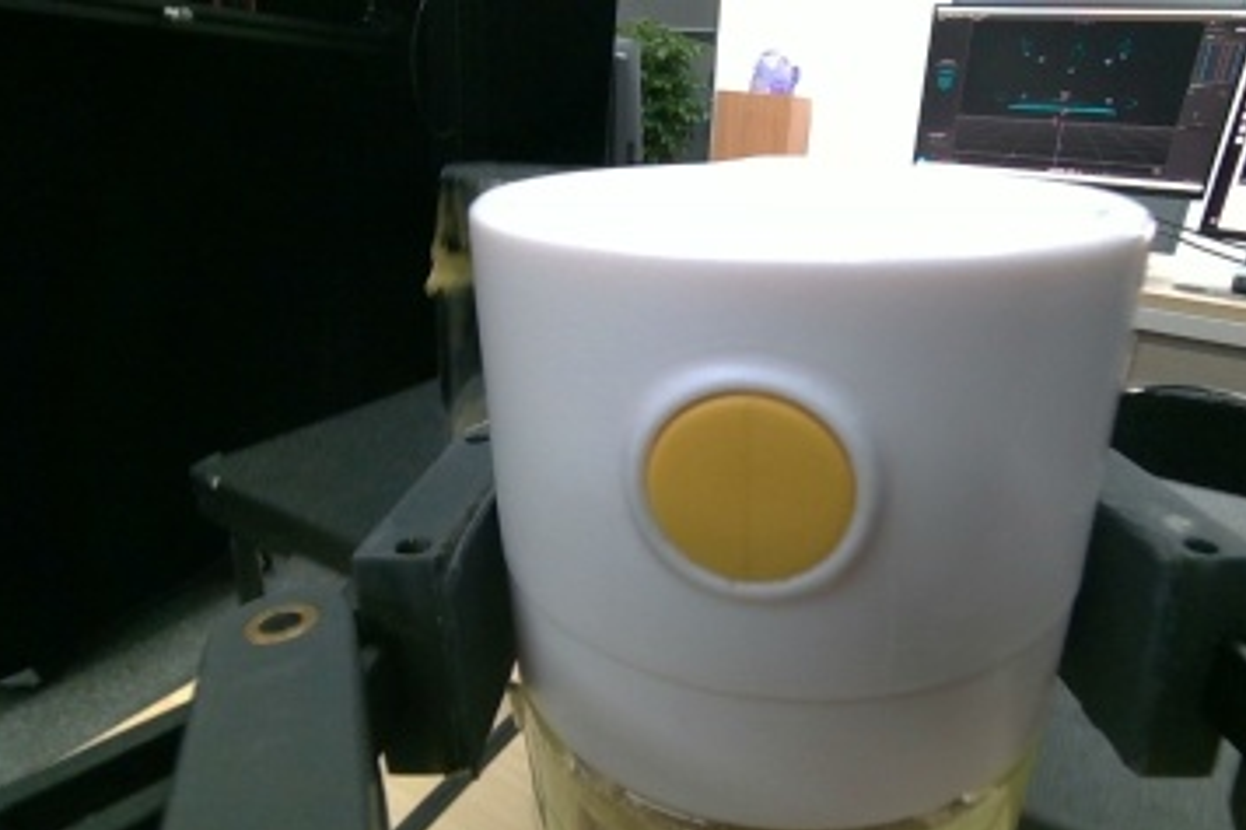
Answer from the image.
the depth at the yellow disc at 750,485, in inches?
2.2 inches.
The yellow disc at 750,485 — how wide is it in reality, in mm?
16 millimeters.
